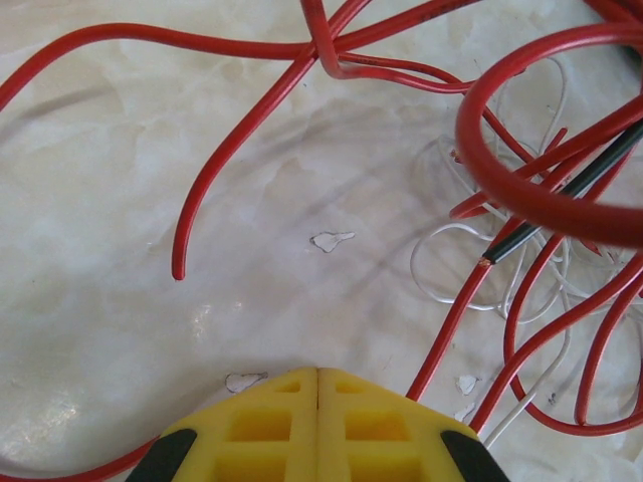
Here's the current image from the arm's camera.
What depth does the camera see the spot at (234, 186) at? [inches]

5in.

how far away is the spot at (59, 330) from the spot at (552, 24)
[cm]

28cm.

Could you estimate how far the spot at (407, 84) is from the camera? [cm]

17cm.

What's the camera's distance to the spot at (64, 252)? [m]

0.10m.

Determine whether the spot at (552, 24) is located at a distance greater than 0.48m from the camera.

No.

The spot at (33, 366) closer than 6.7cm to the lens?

No.

